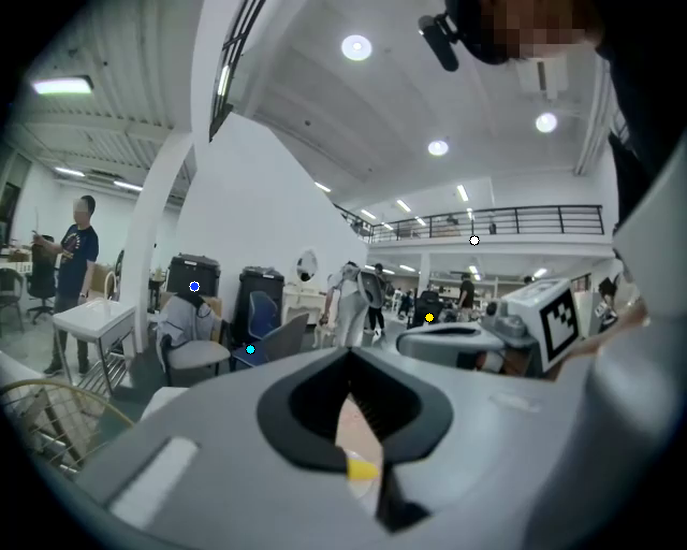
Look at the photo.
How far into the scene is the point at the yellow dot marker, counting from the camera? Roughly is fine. 2.6 meters
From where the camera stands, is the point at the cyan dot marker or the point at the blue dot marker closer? the point at the cyan dot marker
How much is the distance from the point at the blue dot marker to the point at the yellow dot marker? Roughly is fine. 3.4 meters
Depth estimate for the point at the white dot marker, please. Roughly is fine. 3.7 meters
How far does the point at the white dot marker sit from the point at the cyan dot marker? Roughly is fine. 5.3 meters
